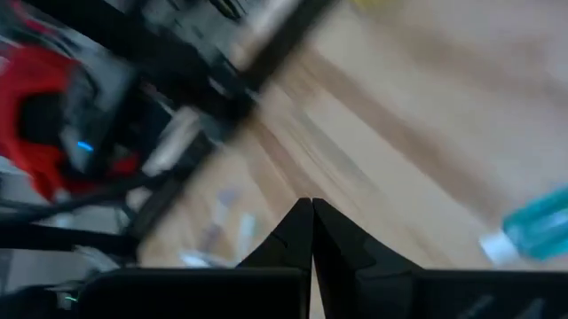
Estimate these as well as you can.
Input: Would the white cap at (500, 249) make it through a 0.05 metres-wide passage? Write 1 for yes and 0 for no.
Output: 1
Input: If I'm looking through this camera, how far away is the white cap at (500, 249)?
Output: 9.5 inches
